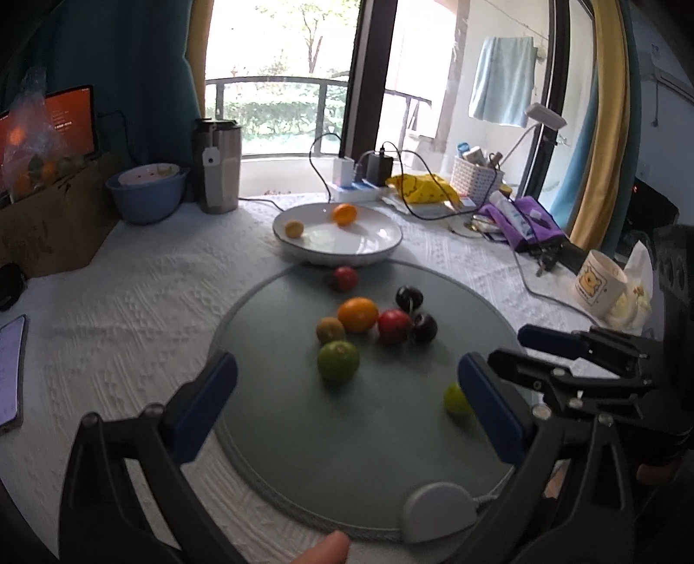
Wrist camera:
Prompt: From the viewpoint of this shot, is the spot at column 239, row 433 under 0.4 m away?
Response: Yes

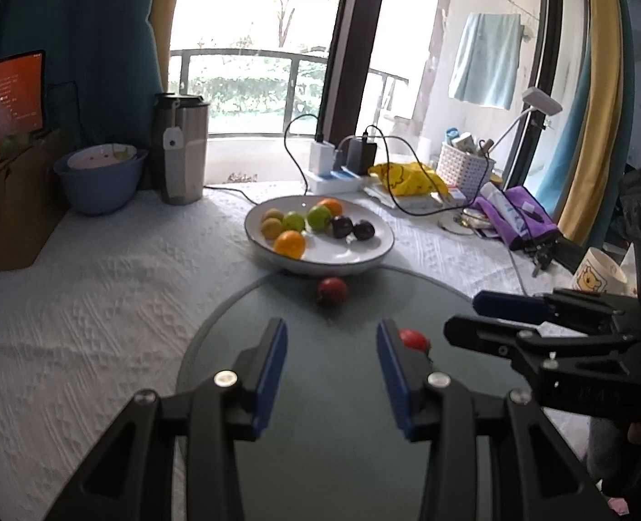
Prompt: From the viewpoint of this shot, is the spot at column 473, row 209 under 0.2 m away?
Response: No

